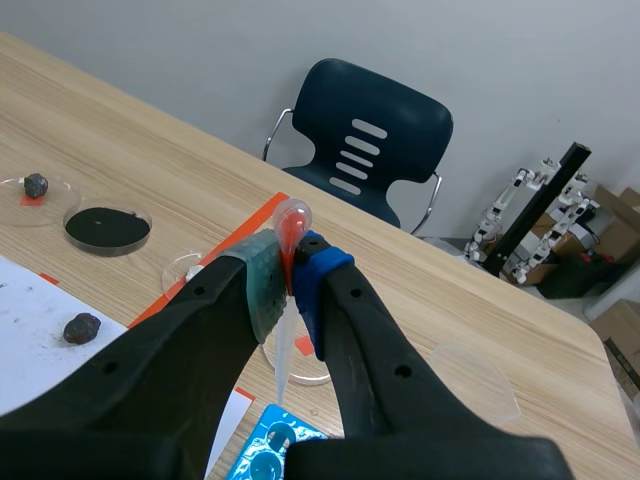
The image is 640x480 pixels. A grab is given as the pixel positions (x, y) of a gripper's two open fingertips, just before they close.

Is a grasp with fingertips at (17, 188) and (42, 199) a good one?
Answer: Yes

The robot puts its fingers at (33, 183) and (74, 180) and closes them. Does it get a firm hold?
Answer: No

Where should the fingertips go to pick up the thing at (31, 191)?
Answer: [[14, 191], [58, 189]]

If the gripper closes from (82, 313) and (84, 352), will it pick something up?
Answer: Yes

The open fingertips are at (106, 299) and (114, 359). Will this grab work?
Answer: No

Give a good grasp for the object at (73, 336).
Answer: [[34, 342], [126, 322]]

